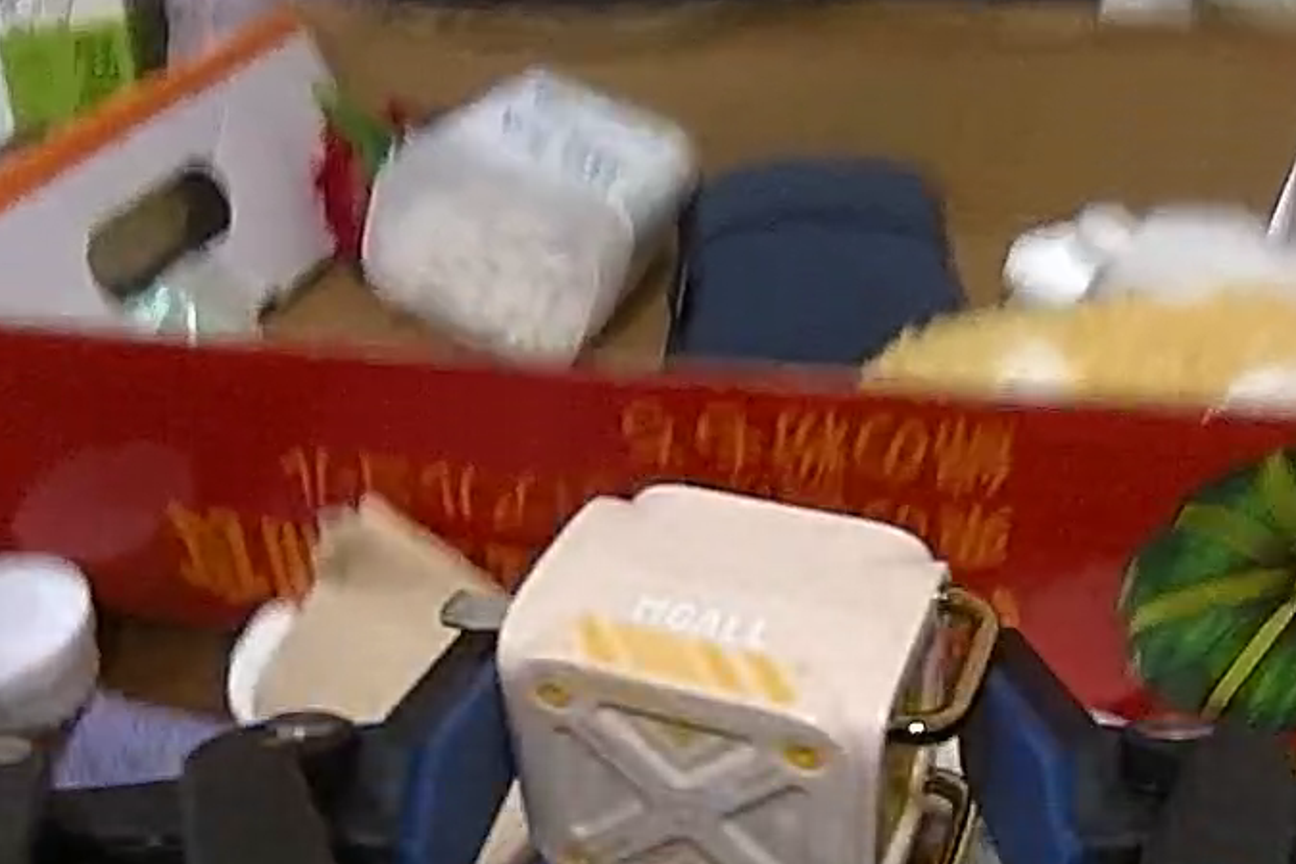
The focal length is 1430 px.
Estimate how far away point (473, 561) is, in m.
0.23
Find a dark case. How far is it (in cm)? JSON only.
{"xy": [805, 262], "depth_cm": 32.8}
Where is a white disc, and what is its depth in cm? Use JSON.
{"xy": [8, 630], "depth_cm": 23.7}
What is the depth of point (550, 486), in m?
0.22
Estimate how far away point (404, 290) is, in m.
0.35
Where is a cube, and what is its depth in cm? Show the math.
Location: (717, 713)
Opposite edges: (498, 665), (885, 746)
Size in the image = √((885 - 498)² + (746 - 665)²) = 395 px
Real size ≈ 3.3 cm
Distance from the camera = focal length · real size / size in the image = 1430 · 3.3 / 395 = 11.9 cm
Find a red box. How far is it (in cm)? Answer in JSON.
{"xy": [544, 454], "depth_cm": 21.7}
